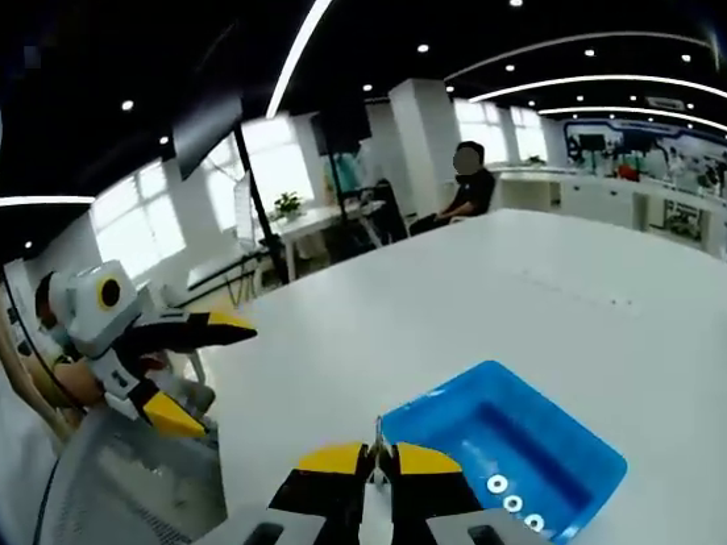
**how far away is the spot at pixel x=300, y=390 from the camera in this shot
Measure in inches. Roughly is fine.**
13 inches.

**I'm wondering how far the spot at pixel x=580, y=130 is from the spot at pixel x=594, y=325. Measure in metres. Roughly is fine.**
7.09 metres.

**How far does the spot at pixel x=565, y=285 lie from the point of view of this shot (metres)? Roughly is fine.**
0.41 metres.

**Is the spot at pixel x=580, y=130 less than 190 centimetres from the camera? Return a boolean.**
False

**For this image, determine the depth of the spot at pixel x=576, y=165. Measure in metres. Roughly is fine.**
3.75 metres.

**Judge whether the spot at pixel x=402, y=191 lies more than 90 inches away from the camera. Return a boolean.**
True

